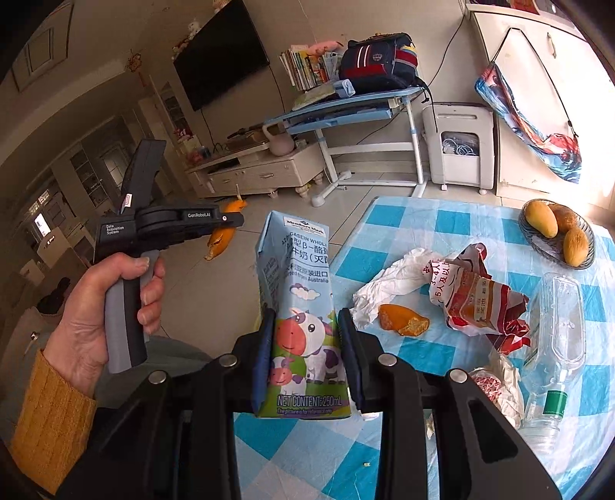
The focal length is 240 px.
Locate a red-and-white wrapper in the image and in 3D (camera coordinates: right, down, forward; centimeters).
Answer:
(481, 304), at (13.0, 3.5, 14.0)

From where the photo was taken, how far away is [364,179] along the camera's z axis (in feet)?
4.931

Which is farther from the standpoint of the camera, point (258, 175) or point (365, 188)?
point (258, 175)

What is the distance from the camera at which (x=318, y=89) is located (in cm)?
105.9

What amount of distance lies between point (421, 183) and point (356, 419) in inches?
51.27

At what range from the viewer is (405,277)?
25.5 centimetres

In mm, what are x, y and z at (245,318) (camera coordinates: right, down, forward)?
(-253, 247, 914)

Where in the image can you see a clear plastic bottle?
(557,346)

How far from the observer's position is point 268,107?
1619 millimetres

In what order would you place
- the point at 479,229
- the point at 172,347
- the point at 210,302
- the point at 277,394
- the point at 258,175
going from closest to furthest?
the point at 277,394 < the point at 479,229 < the point at 172,347 < the point at 210,302 < the point at 258,175

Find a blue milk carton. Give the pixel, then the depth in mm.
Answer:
(300, 292), 113 mm

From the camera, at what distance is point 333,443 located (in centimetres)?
15.4

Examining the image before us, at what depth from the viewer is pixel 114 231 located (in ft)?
0.450

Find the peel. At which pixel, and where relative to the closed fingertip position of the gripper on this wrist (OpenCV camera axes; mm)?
(223, 235), offset (-99, -63, 134)

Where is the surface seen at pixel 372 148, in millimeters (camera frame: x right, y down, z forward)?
(372, -625, 1214)

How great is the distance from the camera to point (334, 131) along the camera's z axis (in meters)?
1.452

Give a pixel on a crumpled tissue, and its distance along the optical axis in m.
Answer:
(388,285), 0.248 m

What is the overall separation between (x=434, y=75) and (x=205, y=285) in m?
1.720

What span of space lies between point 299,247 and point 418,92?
1.138 metres

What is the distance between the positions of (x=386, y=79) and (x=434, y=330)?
3.070ft

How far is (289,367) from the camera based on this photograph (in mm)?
88

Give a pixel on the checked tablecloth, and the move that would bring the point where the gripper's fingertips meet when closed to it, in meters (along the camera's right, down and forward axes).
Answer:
[415,223], offset (0.163, -0.088, 0.201)

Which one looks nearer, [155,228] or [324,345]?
[324,345]
